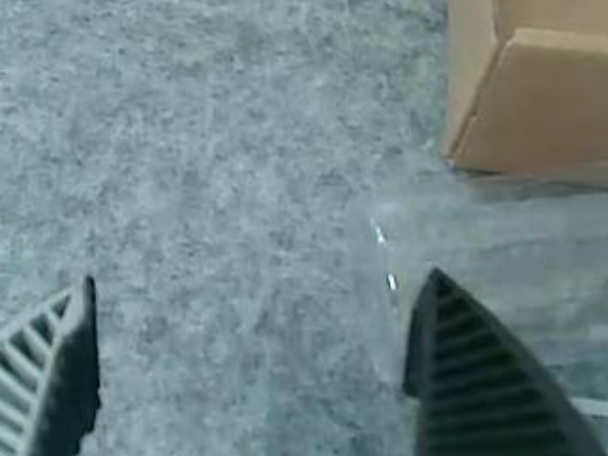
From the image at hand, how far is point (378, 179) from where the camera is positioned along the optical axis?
218mm

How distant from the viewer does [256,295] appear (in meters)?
0.205

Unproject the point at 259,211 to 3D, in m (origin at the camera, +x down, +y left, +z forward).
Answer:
(-0.004, 0.011, 0.214)

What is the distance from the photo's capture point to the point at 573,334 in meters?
0.201

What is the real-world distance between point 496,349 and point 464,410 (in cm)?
1.4

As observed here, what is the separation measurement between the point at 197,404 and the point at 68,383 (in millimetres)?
86

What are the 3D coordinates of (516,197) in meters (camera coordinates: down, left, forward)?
(-0.008, -0.051, 0.214)

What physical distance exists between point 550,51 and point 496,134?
0.032 m

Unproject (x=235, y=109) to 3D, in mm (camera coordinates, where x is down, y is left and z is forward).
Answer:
(-32, 18, 224)

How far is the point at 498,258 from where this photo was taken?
20.7 cm

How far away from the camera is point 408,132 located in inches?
8.83

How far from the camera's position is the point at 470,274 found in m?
0.205

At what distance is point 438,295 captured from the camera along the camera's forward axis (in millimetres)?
129

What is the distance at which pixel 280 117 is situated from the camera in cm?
22.4

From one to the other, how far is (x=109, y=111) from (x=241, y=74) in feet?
0.122

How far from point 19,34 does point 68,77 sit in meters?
0.022

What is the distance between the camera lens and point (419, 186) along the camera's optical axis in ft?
0.713

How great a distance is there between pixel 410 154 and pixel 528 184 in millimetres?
29
